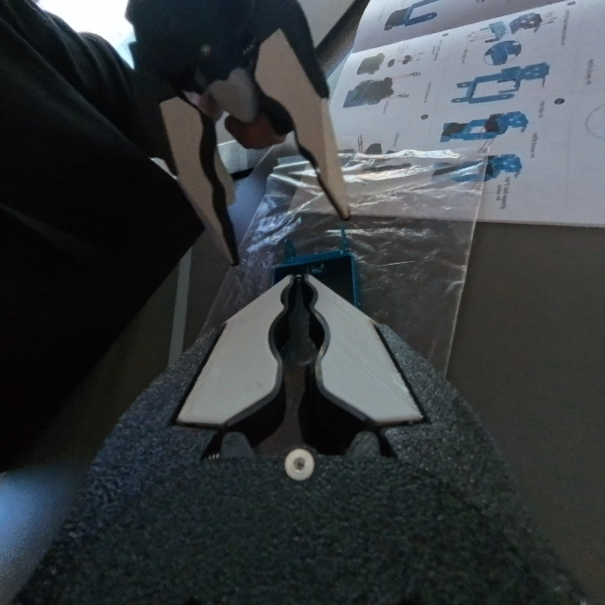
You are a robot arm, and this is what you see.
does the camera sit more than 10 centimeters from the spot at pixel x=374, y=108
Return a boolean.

true

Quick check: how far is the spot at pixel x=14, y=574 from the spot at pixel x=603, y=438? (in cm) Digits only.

37.8

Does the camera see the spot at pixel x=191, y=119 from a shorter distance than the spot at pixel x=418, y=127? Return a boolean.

true

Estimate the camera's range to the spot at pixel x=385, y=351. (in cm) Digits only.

8.4

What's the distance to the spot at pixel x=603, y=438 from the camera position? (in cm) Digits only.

11.1

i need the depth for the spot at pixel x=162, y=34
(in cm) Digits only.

14.0

